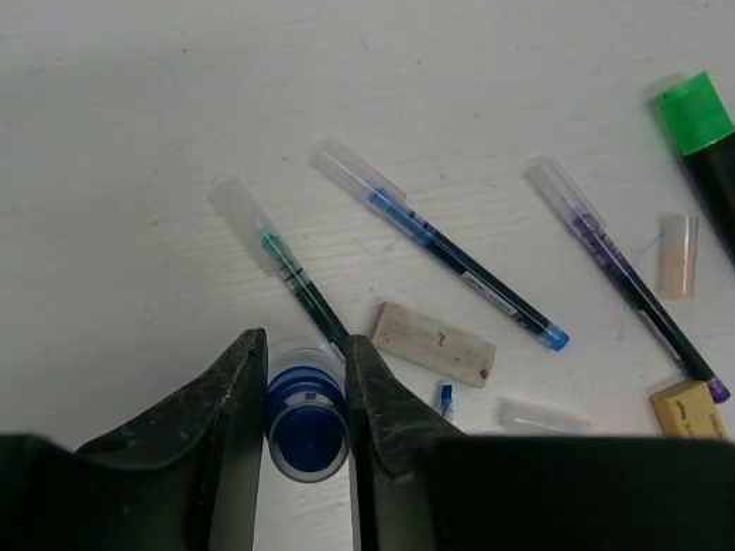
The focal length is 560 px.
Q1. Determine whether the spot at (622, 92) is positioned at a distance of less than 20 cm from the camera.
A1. Nope

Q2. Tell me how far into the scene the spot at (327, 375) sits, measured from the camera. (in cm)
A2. 13.7

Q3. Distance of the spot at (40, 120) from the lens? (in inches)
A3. 9.0

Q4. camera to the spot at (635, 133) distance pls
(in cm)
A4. 27.8

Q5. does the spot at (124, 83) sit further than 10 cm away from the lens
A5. Yep

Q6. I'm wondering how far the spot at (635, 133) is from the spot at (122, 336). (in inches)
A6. 10.1

